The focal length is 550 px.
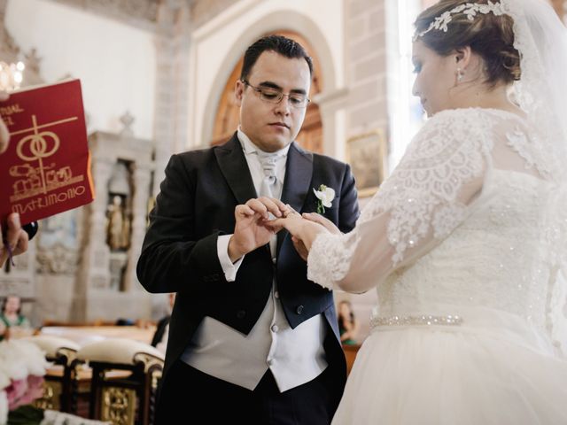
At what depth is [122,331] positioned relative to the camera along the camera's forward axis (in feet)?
24.7

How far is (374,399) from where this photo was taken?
149 cm

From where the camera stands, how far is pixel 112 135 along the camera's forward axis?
34.0 ft

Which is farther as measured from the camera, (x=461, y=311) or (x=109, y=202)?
(x=109, y=202)

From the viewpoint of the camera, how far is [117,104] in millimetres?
10789

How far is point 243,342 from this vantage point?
1725 millimetres

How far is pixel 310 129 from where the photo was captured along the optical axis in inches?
310

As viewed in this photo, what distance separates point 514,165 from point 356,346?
3.42 metres

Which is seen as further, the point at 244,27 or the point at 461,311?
the point at 244,27

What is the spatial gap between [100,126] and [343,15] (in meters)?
5.55

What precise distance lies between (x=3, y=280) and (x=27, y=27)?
4.48m

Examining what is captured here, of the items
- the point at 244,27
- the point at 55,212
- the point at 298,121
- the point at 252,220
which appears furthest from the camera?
the point at 244,27

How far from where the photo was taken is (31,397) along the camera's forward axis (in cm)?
102

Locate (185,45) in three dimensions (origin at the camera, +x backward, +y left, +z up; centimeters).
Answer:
(-1102, 195, 332)

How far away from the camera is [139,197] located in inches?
420

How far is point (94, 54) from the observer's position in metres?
10.5

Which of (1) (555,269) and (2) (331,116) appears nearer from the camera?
(1) (555,269)

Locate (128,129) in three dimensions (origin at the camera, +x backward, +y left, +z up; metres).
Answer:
(-10.59, 2.97, 1.58)

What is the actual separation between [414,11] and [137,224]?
6411 mm

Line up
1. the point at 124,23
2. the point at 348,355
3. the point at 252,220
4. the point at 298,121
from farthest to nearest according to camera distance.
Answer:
1. the point at 124,23
2. the point at 348,355
3. the point at 298,121
4. the point at 252,220

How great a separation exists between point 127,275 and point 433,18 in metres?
9.44

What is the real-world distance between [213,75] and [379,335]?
890 cm

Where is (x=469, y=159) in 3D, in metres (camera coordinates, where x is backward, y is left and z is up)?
(-1.44, -0.49, 0.14)
